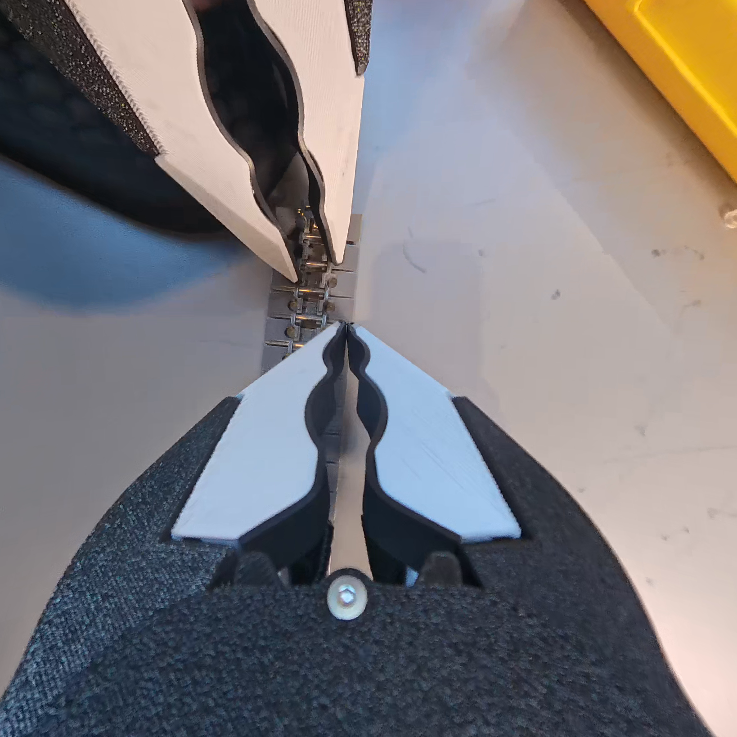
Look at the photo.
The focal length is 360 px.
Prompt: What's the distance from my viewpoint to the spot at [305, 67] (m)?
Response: 0.102 meters

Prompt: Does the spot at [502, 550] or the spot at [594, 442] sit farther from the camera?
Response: the spot at [594, 442]

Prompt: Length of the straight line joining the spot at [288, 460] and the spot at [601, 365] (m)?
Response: 0.152 meters

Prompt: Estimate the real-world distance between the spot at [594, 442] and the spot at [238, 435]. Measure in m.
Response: 0.154 meters

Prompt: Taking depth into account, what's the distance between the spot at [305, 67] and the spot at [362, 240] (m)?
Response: 0.071 meters

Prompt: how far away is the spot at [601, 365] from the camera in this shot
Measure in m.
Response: 0.167 meters

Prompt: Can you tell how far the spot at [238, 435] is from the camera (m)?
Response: 0.082 meters

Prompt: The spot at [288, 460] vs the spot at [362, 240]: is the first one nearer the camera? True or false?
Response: true

